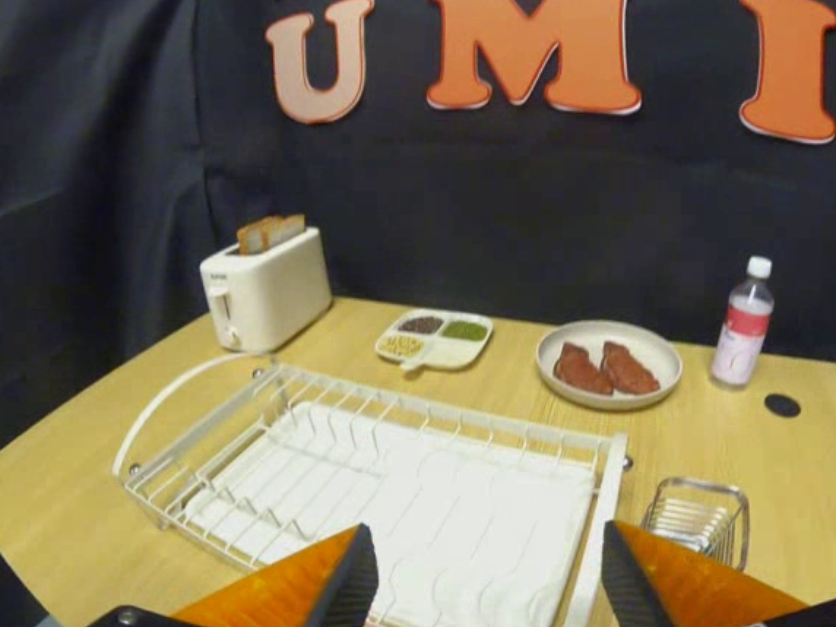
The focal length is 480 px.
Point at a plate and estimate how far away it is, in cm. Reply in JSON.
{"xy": [591, 332], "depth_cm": 70.3}
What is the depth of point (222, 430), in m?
0.490
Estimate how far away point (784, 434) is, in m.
0.477
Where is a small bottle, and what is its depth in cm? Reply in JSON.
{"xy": [753, 303], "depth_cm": 52.0}
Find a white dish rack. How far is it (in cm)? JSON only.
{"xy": [480, 490], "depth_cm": 41.0}
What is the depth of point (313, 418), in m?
0.511
